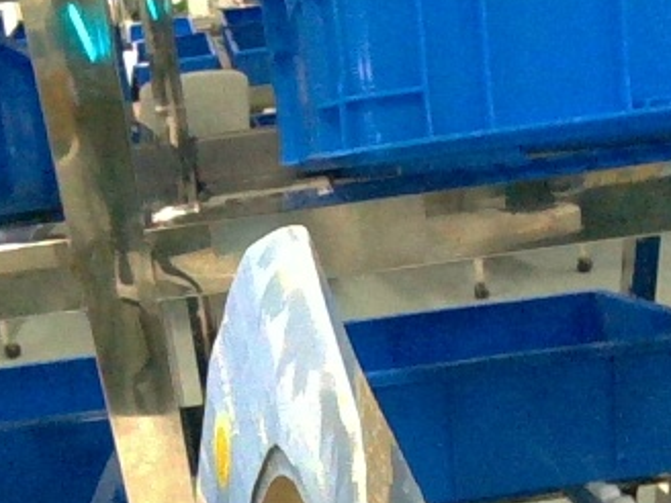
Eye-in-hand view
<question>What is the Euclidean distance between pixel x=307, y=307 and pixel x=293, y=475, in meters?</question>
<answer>0.025</answer>
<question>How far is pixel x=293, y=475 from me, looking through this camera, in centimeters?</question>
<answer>11.5</answer>
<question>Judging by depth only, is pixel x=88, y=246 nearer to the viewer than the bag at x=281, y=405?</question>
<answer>no</answer>
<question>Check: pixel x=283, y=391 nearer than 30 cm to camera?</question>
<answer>yes</answer>
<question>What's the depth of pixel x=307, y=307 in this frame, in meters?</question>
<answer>0.108</answer>
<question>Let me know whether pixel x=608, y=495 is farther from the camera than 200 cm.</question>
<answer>no</answer>
